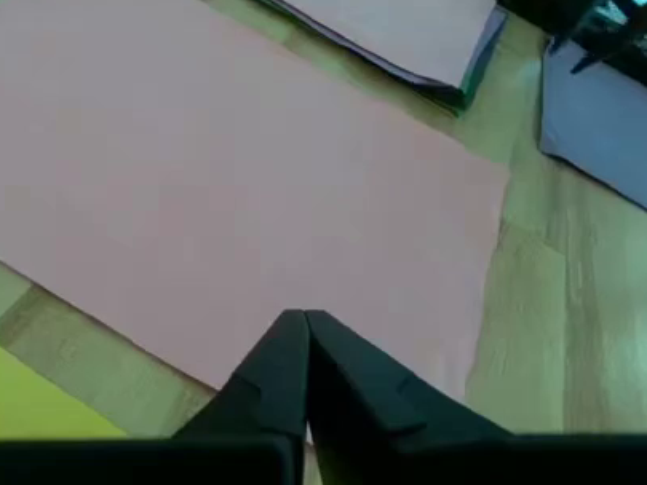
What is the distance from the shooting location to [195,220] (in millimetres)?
226

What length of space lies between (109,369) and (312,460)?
7.8cm

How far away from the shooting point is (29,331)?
16.8 cm

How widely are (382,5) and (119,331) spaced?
1.189 ft

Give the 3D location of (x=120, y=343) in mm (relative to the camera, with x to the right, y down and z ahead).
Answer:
(-73, 37, 179)

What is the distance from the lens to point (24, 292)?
0.175 meters

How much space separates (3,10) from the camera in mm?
260

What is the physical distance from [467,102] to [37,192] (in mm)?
298

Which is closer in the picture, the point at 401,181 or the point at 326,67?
the point at 401,181

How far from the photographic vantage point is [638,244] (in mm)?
364

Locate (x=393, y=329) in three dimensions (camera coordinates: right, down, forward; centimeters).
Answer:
(3.0, 3.9, 23.5)

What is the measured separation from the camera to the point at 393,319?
0.238m

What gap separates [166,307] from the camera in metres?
0.195

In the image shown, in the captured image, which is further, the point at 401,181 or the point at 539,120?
the point at 539,120

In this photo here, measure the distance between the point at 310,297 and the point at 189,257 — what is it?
0.055 metres

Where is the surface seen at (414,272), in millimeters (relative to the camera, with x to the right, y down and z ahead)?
(44, 15, 262)

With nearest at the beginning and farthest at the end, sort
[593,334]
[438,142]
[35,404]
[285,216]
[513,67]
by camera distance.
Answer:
1. [35,404]
2. [285,216]
3. [593,334]
4. [438,142]
5. [513,67]

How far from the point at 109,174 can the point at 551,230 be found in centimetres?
26.0

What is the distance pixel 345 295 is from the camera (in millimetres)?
235

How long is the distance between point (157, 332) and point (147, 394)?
0.024 metres

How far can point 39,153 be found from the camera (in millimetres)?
214

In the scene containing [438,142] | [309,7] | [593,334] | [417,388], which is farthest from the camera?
[309,7]

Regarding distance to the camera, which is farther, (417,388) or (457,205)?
(457,205)
